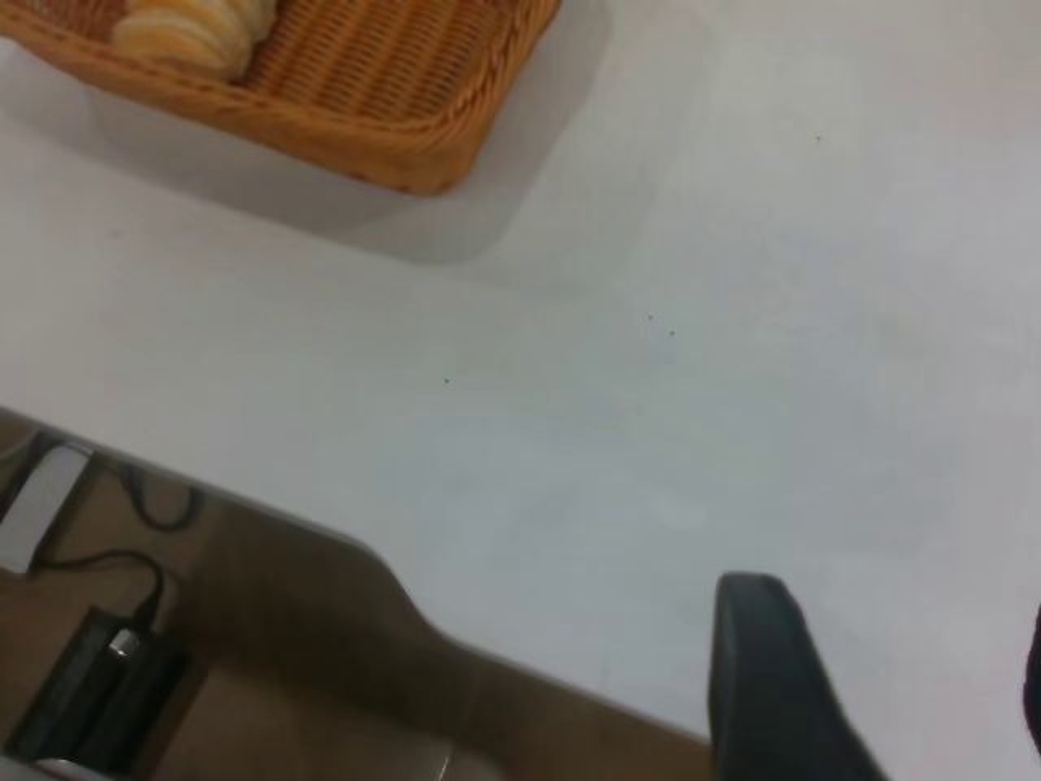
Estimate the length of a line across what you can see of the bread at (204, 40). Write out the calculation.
True span: about 7.3 cm
Endpoints: (111, 40), (262, 40)
Span in pixels = 262 - 111 = 151 px
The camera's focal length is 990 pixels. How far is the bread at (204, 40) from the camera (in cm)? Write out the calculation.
Distance from the camera = focal length * true span / span in pixels = 990 * 7.3 / 151 = 47.9 cm
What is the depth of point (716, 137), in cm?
51.2
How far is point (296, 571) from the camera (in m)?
1.264
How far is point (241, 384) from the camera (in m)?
0.461
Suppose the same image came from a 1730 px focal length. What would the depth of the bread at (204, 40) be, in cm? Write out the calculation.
Distance from the camera = focal length * true span / span in pixels = 1730 * 7.3 / 151 = 83.6 cm
